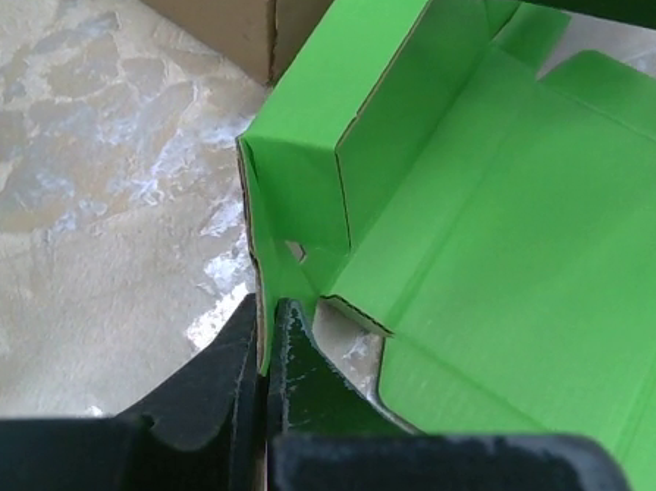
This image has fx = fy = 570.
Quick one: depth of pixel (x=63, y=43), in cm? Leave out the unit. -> 20.4
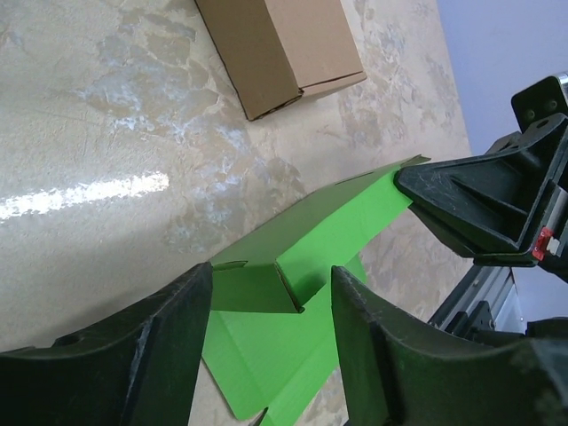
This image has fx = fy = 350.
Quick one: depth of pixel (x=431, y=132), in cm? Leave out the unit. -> 49.5
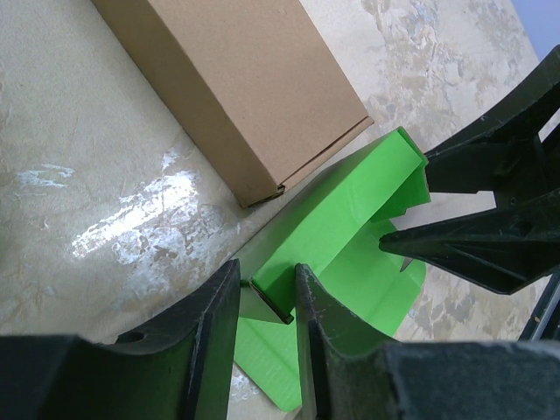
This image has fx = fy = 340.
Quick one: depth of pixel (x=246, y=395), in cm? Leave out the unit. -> 20.7
